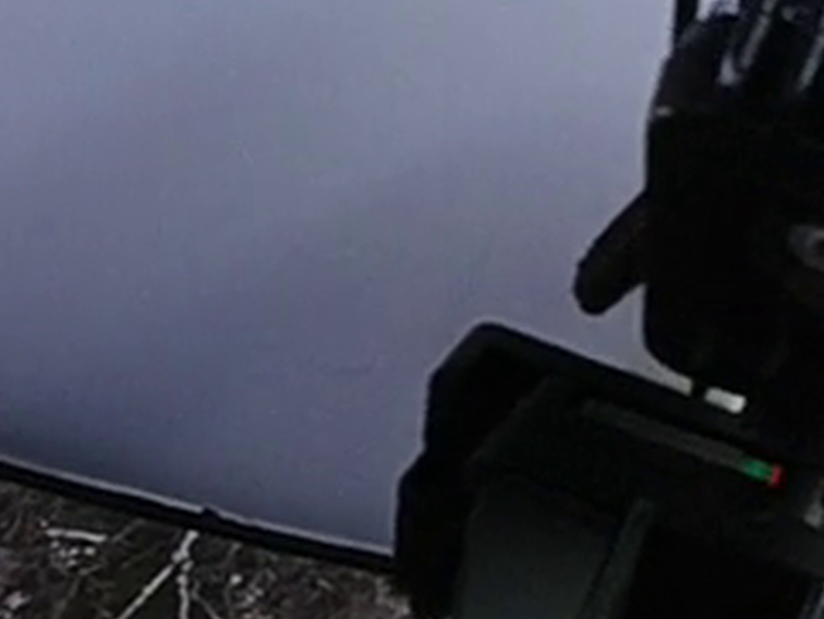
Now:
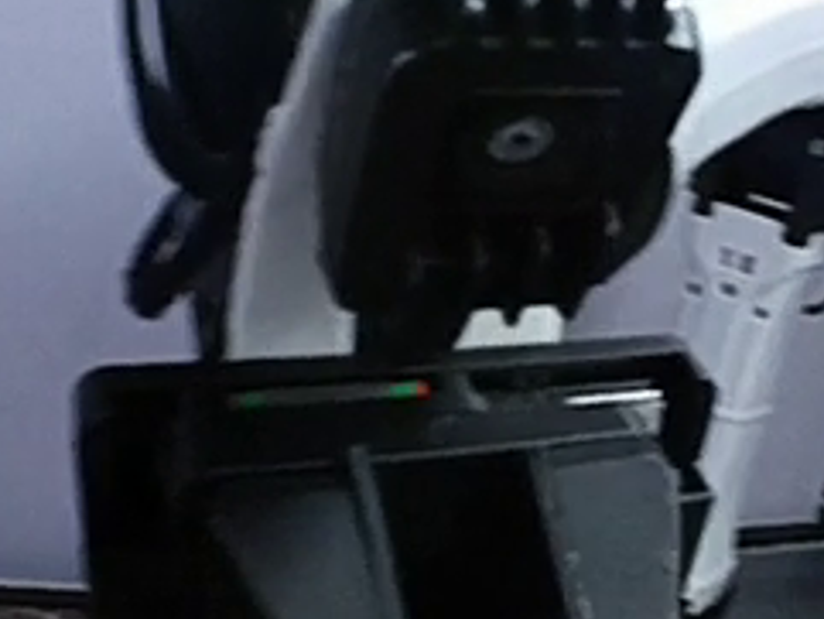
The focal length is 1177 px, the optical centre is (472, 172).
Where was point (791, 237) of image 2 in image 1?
out of view
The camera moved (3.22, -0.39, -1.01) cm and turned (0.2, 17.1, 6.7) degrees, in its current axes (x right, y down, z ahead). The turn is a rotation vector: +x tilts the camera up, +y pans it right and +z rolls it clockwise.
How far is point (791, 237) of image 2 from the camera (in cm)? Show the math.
Match in image 1: out of view, so can't triangulate
Estimated depth ~ 50.0 cm
